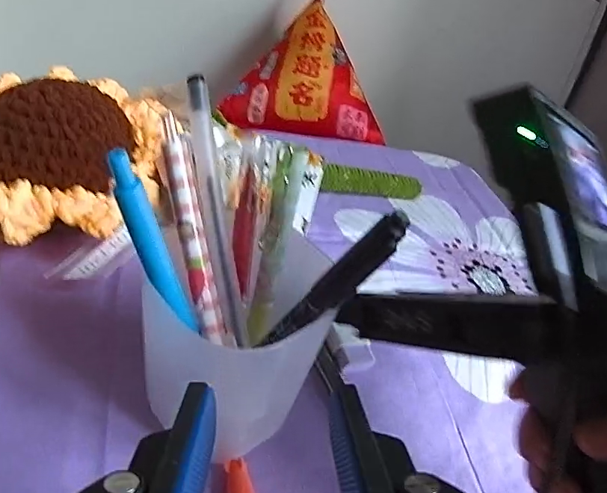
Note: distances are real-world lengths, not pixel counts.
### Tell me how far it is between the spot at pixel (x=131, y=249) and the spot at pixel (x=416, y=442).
8.4 inches

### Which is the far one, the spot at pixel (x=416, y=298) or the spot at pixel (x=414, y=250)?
The spot at pixel (x=414, y=250)

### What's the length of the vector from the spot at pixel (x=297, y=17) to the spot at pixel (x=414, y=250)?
14.0 inches

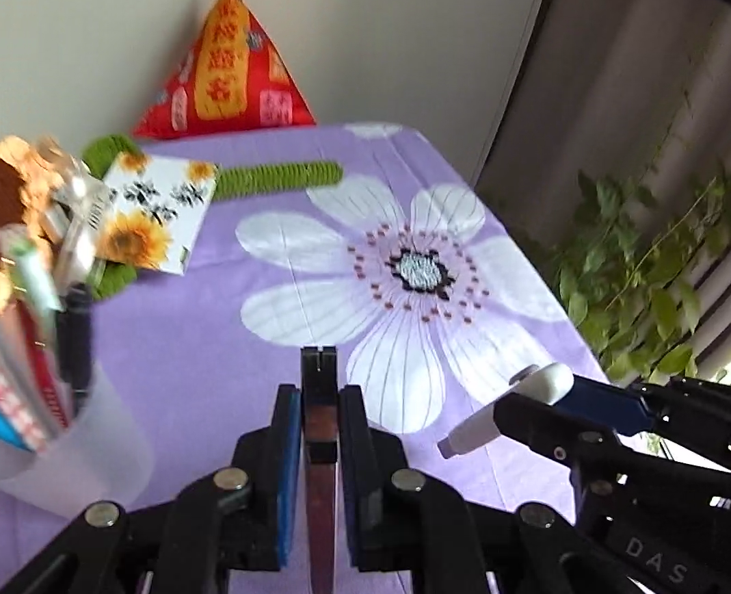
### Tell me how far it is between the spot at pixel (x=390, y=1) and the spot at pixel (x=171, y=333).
22.4 inches

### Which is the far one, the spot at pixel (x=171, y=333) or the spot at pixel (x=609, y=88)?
The spot at pixel (x=609, y=88)

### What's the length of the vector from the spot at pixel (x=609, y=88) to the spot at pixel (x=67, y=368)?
32.2 inches

